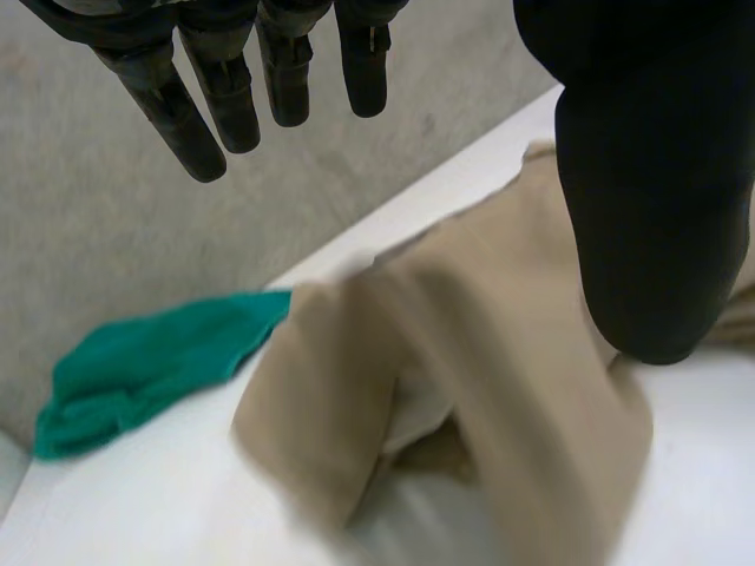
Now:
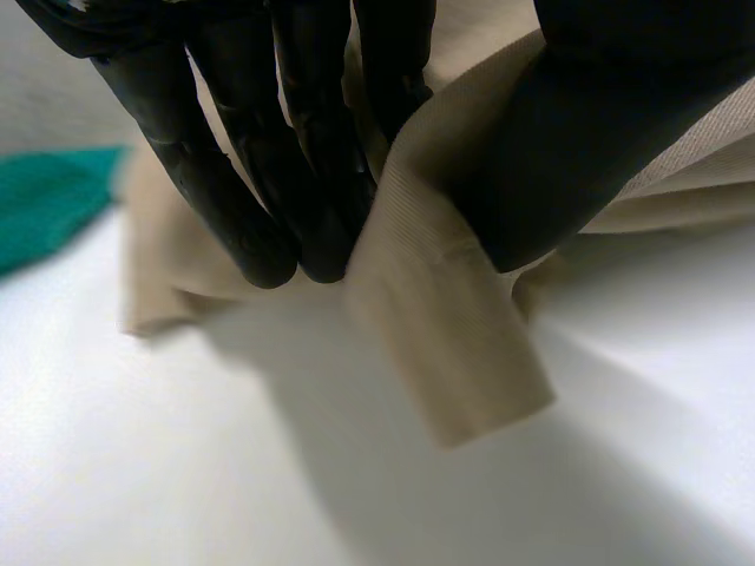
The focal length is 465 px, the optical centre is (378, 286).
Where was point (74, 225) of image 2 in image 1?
[240, 357]
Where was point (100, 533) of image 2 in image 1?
out of view
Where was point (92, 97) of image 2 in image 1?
[242, 245]
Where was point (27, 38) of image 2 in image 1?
[205, 208]
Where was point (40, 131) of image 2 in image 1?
[203, 273]
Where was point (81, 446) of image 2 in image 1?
[291, 550]
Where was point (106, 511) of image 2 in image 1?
out of view
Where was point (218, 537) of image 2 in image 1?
out of view
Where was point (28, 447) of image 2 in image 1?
[246, 547]
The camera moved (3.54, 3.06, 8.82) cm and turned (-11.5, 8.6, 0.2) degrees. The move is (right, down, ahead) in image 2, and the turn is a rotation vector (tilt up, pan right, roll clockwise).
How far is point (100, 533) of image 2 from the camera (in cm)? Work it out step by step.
Same point in image 1: out of view, so can't triangulate
Estimated depth ≈ 16.1 cm
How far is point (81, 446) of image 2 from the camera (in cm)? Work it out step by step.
Same point in image 1: (291, 550)
Lens distortion: small
Corrected for the turn = (291, 550) rotated by (11.5, -8.6, -0.2) degrees = (228, 445)
Disparity in x = 228 - 81 = 147 px
Pixels from centre = 228 - 378 = -150 px
Depth = (focal length × move right - pixels from centre × move ahead) / disparity = (465 × 3.54 - (-150) × 8.82) / 147 = (1646.1 - (-1323)) / 147 = 2969.1 / 147 = 20.2 cm
